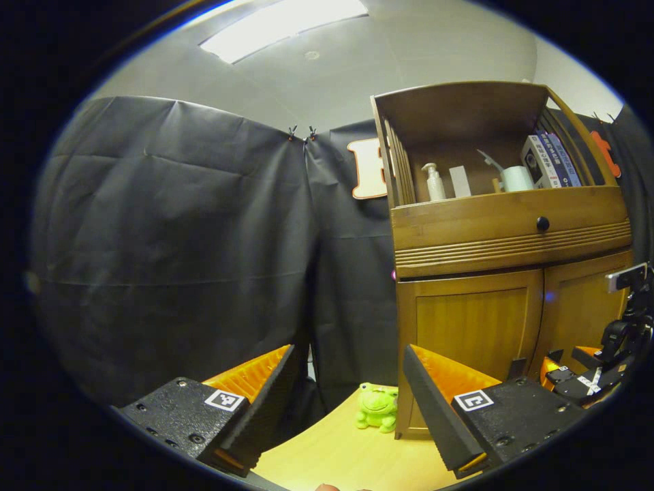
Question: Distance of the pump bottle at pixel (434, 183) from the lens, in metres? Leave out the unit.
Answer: 0.559

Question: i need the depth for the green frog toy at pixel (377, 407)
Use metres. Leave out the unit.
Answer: 0.444

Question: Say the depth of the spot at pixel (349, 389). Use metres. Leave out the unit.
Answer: 0.754

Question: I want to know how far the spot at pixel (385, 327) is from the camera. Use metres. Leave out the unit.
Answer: 0.729

